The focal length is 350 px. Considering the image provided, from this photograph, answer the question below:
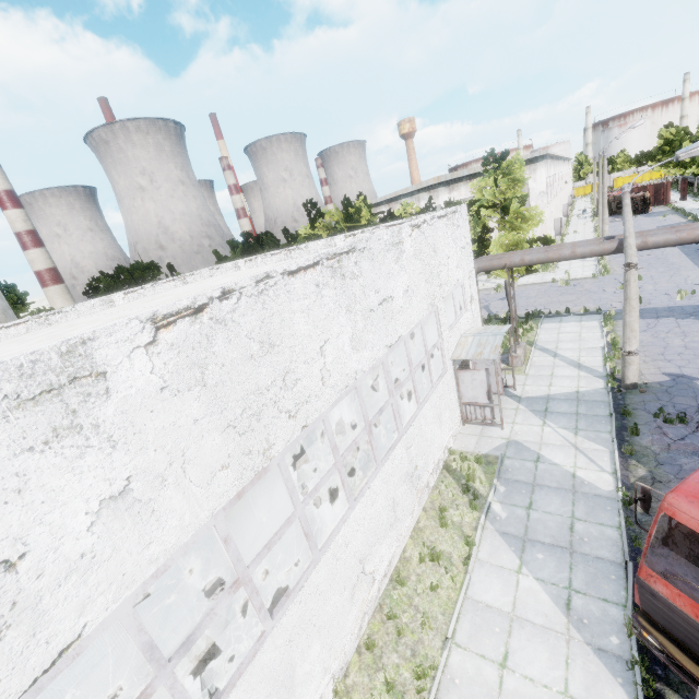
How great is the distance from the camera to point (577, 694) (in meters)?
6.05

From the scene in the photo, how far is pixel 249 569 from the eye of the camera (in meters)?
5.27

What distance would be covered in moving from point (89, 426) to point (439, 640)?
310 inches

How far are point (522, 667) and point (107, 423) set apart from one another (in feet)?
27.2

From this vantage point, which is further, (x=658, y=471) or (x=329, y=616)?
(x=658, y=471)

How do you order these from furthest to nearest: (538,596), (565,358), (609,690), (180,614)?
(565,358) > (180,614) > (538,596) > (609,690)

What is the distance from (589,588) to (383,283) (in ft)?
26.7

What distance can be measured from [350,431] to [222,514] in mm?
10586

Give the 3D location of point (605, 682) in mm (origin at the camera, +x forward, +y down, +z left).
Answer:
(6102, 5806, -4471)

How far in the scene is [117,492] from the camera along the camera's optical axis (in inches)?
149

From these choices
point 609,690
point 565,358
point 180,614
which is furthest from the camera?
point 565,358

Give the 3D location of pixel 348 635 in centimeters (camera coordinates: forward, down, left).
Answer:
(732, 598, 1)

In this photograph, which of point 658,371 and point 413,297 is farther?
point 658,371

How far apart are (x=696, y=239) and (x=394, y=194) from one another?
97.9 feet

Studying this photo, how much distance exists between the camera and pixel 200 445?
4.60m

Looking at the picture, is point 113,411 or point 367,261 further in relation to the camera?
point 367,261

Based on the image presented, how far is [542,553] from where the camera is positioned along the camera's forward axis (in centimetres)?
844

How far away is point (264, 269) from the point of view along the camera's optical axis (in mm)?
18234

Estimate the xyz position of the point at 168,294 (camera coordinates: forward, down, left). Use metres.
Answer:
(18.33, -2.89, 9.48)

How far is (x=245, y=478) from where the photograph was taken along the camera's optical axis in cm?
519

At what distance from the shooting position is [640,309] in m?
19.8

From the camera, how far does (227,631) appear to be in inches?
332

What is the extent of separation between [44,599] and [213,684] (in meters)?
6.38
